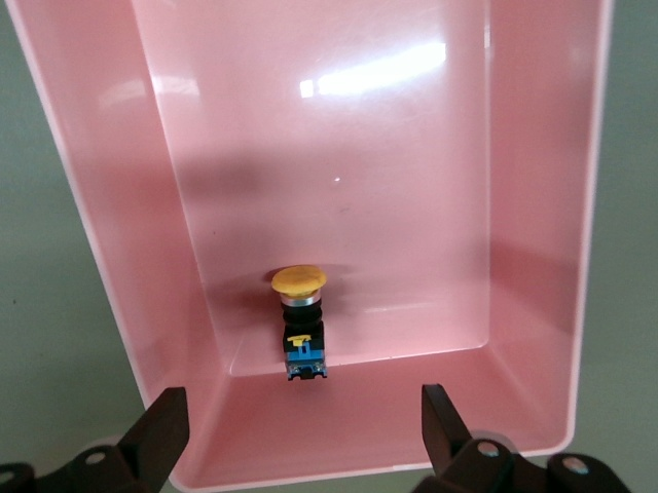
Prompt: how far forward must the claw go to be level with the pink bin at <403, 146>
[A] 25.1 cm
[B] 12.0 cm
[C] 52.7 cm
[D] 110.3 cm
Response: B

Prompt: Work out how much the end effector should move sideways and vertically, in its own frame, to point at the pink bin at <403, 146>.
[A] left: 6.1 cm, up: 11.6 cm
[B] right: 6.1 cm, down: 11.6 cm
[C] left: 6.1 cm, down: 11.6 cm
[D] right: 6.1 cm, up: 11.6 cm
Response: D

